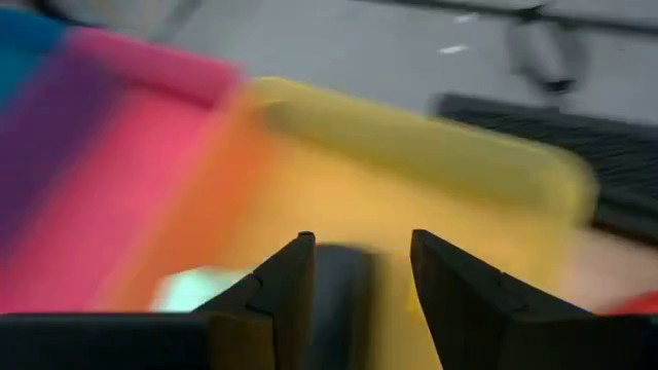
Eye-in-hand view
Operator: distance from camera to the surface at [573, 87]?
(A) 22 cm (B) 13 cm
Robot: A
Operator: Depth reading at the surface at [13, 162]?
(A) 13 cm (B) 50 cm (C) 25 cm
Robot: C
Operator: Who's closer to the camera, the surface at [123, 300] or the surface at [301, 304]?
(A) the surface at [301, 304] (B) the surface at [123, 300]
Robot: A
